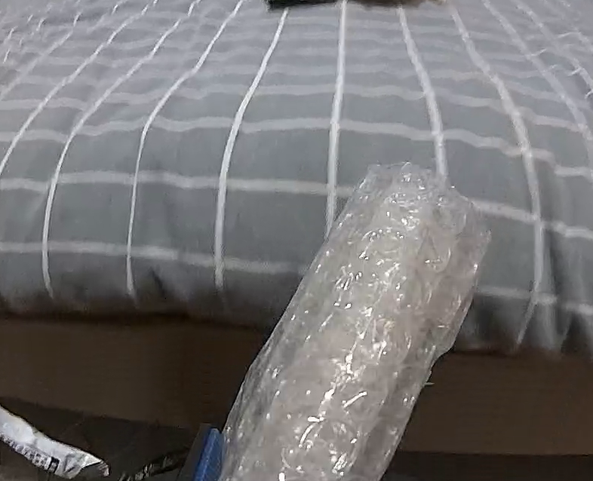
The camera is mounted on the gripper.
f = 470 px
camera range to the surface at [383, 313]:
0.099 m
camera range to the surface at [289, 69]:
0.279 m
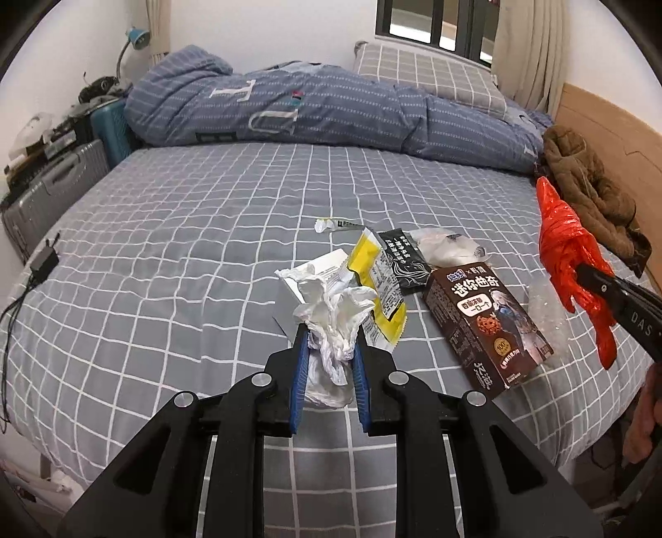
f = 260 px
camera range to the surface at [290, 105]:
0.618 m
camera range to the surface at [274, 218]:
0.388 m
